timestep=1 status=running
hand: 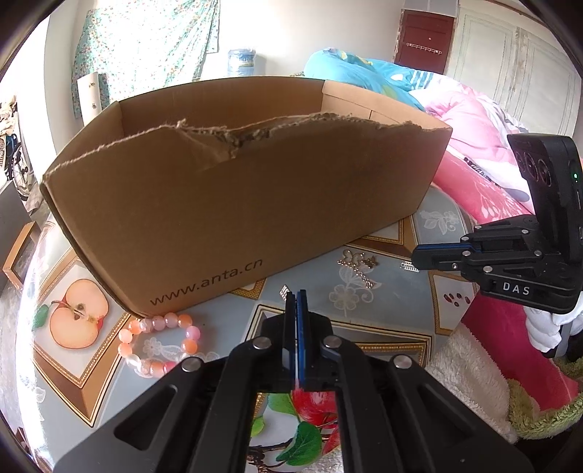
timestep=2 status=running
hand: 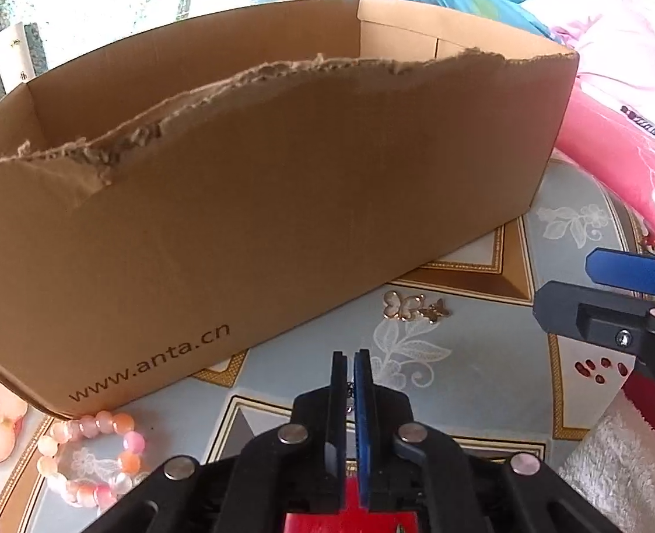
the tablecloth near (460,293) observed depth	0.17 m
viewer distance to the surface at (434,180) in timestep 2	0.14 m
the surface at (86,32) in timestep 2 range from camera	1.29 m
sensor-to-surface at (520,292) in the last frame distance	0.17 m
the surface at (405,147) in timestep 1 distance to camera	0.14 m
